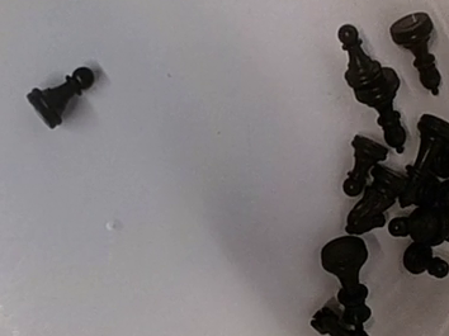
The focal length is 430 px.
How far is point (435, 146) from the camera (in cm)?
15.9
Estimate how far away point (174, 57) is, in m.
0.157
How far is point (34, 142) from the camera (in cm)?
15.3
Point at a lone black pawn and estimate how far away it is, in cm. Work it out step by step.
Location: (58, 100)
Opposite edges: (40, 114), (79, 67)
Span in pixels = √((79 − 40)² + (114 − 67)²) = 61 px
Real span ≈ 2.2 cm
Depth = focal length × real span ÷ span in pixels = 430 × 2.2 ÷ 61 = 15.5 cm
